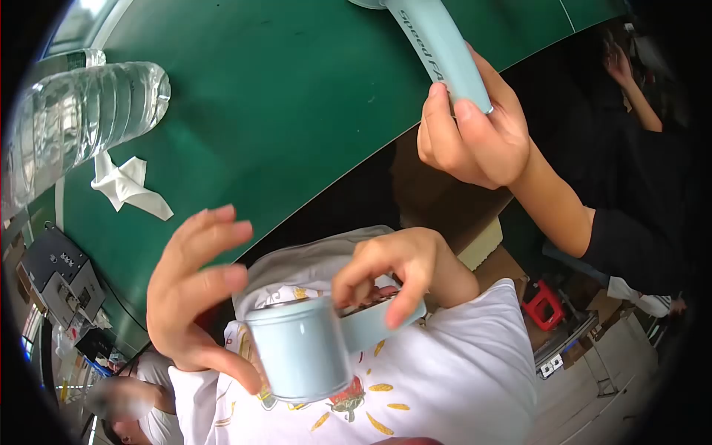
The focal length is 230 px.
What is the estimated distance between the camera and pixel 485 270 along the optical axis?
3.160 ft

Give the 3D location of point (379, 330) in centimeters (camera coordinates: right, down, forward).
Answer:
(2.1, 8.4, 15.2)

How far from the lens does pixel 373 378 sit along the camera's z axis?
0.541 ft

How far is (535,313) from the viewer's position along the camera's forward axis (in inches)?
65.10

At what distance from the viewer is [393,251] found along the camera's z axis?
17.9 centimetres

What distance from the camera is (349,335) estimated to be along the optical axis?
134 millimetres

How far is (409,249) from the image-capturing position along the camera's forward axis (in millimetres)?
186

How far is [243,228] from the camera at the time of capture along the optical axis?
0.115 meters

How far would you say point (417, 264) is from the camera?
182 millimetres

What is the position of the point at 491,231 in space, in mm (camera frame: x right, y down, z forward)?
(634, 73, 882)

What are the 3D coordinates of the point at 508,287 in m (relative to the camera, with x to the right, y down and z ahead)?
(0.231, 0.105, 0.263)

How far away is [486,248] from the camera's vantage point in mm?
919
